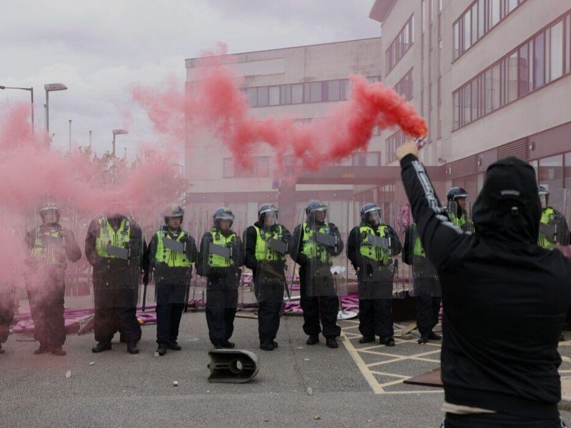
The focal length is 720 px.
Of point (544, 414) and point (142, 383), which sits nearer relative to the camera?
point (544, 414)

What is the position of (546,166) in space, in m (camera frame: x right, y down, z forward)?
(7.06, -1.30, 19.36)

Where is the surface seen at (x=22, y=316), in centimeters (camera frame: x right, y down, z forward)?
(-453, 177, 1233)

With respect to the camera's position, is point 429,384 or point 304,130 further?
point 304,130

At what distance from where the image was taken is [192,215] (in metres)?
15.6

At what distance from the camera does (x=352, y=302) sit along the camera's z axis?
1417 centimetres

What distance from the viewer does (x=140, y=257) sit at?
1015 centimetres

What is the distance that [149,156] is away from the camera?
11102mm

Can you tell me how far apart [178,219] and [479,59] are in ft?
57.6

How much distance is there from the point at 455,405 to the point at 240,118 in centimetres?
808

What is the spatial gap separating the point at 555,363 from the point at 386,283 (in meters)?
7.54

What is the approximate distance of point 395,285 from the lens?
11.6 m

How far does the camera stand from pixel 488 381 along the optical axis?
8.93 feet

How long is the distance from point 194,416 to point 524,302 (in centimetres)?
426

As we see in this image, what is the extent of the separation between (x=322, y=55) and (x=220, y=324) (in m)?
38.5

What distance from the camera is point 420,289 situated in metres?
10.3

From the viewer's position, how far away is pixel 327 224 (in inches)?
412

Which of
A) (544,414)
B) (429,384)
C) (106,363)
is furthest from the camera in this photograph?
(106,363)

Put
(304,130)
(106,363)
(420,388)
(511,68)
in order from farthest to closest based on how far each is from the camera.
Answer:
(511,68)
(304,130)
(106,363)
(420,388)

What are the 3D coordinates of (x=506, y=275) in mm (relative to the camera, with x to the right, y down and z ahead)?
(835, 231, 2697)

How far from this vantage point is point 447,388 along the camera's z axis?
112 inches

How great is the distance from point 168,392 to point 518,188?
5402mm
